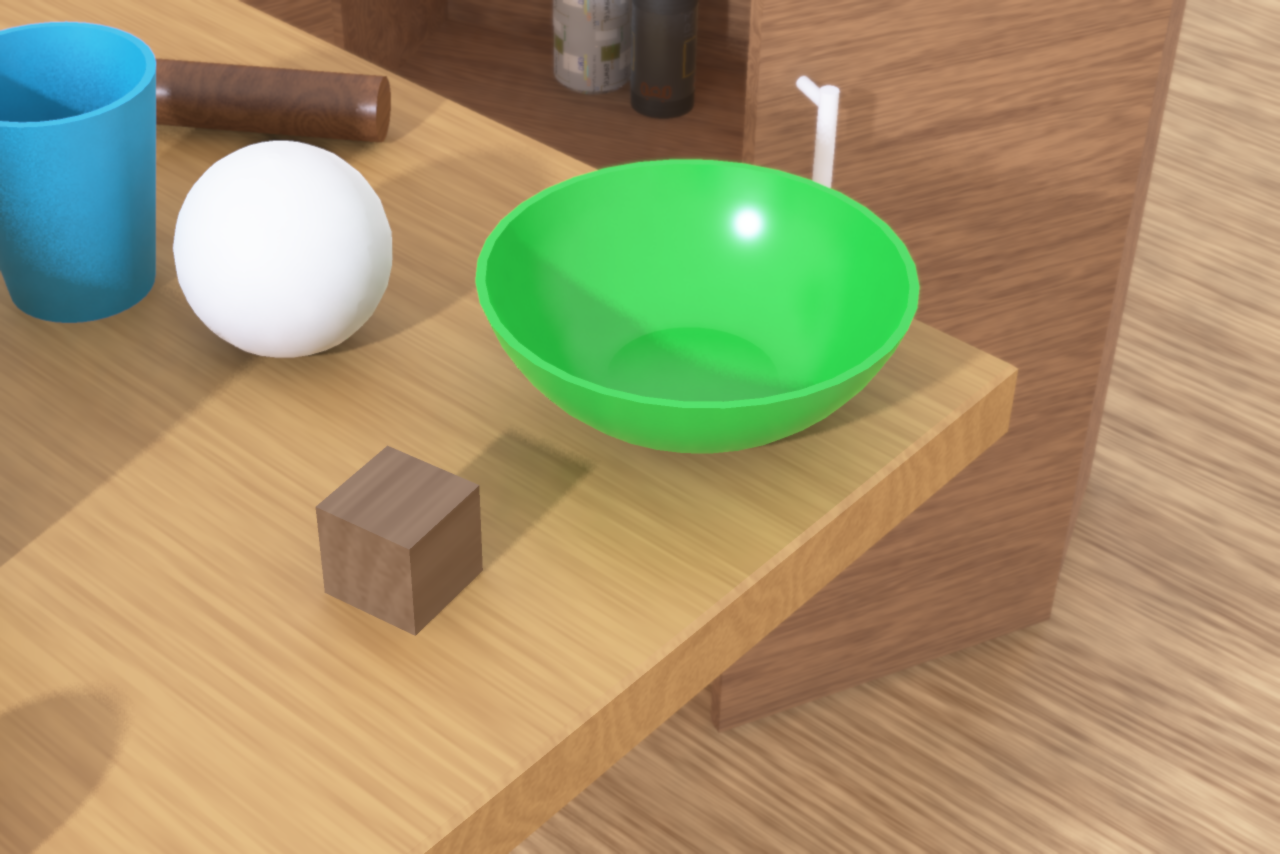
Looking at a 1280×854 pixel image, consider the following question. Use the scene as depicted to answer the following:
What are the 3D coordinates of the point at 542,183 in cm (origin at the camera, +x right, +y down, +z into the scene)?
(-3.6, -8.9, 73.6)

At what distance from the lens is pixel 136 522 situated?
584 millimetres

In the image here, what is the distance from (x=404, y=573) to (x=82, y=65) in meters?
0.236

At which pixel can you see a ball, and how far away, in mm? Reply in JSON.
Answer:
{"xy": [283, 249], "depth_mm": 602}

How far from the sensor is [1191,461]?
174.0 centimetres

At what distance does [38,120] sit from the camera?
669 mm

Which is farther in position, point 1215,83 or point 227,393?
point 1215,83

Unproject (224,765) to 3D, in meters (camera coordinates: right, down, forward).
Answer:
(-0.106, 0.086, 0.511)

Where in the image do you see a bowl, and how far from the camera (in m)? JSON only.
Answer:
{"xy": [696, 300], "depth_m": 0.666}

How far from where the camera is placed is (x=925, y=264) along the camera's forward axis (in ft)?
4.225

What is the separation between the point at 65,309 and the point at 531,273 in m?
0.154

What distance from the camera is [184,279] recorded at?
619mm

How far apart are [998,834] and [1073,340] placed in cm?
35.0

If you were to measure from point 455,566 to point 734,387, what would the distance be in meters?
0.124

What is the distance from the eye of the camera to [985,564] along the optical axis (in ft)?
4.918

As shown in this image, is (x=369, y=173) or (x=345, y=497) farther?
(x=369, y=173)

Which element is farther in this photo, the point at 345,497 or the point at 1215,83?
the point at 1215,83

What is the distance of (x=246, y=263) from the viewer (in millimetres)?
603

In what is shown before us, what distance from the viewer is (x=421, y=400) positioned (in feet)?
2.074
